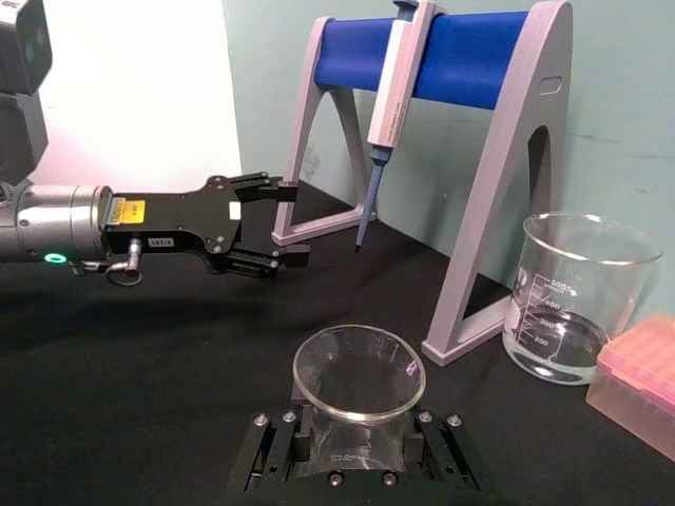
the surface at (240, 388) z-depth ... 33.1 cm.
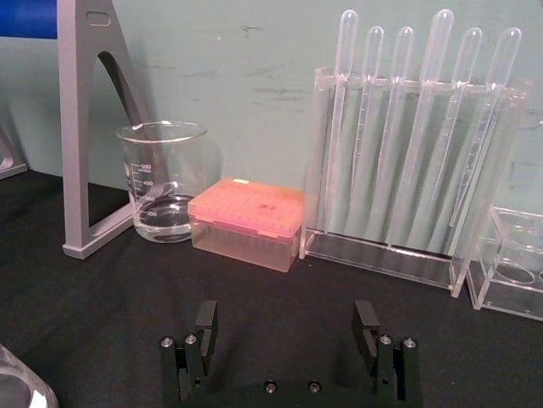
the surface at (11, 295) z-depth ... 29.3 cm.
